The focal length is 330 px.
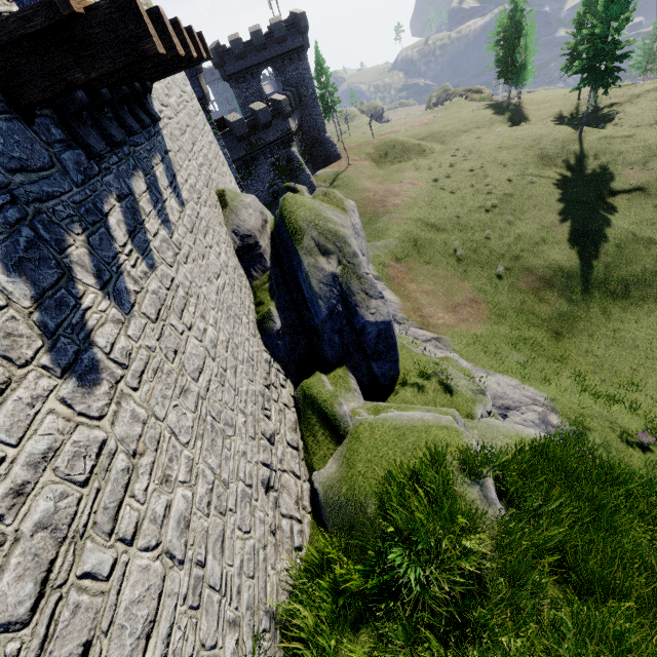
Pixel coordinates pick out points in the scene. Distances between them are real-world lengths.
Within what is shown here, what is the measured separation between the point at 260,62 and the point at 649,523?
49.8m

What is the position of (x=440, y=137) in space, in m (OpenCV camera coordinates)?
(16.05, -27.34, 46.91)

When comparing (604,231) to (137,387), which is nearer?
(137,387)

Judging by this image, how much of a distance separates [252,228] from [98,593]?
34.8ft

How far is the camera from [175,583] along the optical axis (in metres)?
3.64

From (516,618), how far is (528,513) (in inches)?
75.5

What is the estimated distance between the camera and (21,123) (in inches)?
147

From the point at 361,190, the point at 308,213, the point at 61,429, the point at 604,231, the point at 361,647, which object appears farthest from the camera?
the point at 361,190

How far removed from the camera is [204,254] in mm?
8148

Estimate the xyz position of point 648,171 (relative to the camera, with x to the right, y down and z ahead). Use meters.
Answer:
(29.92, -14.65, 30.73)

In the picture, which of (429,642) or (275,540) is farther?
(275,540)

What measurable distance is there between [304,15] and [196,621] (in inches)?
2005

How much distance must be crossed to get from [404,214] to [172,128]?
79.0 feet

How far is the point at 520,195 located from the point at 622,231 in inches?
347

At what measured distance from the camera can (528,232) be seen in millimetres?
28766

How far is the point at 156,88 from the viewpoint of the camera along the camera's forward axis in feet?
29.1

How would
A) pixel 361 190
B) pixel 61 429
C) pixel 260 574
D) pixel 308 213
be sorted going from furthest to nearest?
pixel 361 190 > pixel 308 213 > pixel 260 574 > pixel 61 429

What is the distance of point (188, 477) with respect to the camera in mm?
4508

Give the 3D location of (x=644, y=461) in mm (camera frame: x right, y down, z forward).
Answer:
(13078, 5508, 13609)

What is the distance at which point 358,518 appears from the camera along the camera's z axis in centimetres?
650

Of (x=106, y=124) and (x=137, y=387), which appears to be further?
(x=106, y=124)

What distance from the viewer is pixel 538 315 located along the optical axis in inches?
953

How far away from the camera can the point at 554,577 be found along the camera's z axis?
5.14 meters
